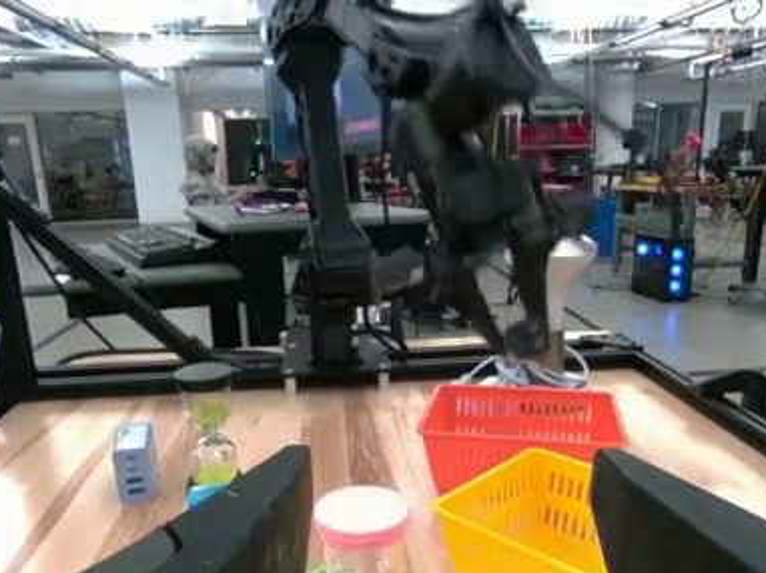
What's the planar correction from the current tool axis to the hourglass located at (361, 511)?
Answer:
Shift 2.5 cm to the left and 11.2 cm down.
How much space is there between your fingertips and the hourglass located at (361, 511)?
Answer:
Approximately 19.8 cm.
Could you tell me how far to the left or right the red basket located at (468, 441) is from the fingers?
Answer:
Roughly 4.4 cm to the right.
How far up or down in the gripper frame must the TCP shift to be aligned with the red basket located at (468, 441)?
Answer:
Move the gripper 16.7 cm down.
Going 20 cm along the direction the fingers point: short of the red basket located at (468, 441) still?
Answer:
Yes
